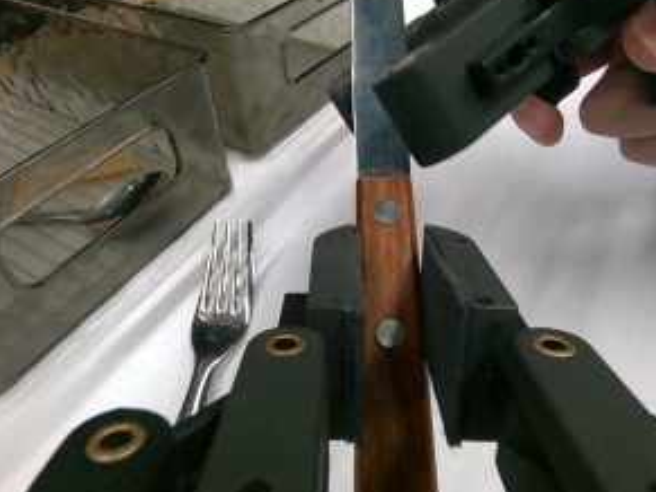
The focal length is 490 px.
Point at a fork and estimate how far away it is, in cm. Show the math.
Pixel: (222, 294)
Edges: (194, 315), (249, 326)
Span in the image = √((249 − 194)² + (326 − 315)²) = 56 px
True span ≈ 2.5 cm
Distance = focal length × true span ÷ span in the image = 490 × 2.5 ÷ 56 = 21.9 cm
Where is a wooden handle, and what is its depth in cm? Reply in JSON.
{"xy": [388, 305], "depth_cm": 9.2}
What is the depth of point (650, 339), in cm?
20.5
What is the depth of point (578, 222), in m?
0.255
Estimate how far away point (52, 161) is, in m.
0.170
